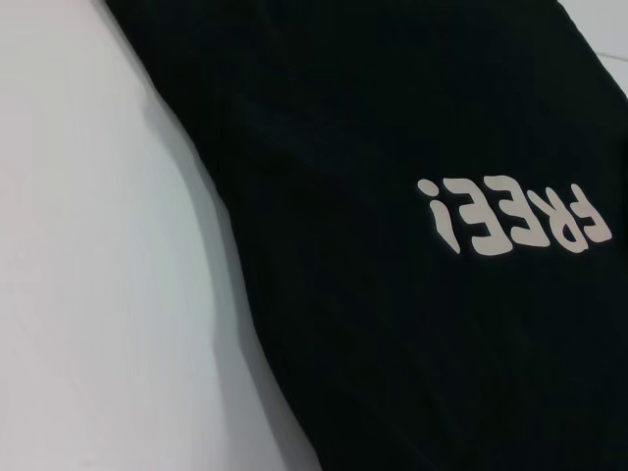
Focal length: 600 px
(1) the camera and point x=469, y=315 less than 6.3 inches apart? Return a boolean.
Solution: false
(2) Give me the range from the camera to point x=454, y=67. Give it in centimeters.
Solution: 44.6 centimeters
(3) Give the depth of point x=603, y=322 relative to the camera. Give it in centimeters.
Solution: 35.8 centimeters
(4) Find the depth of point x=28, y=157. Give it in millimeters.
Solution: 232 millimeters
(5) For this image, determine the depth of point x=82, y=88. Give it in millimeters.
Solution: 264 millimeters
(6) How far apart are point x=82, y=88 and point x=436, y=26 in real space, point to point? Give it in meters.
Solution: 0.299 meters
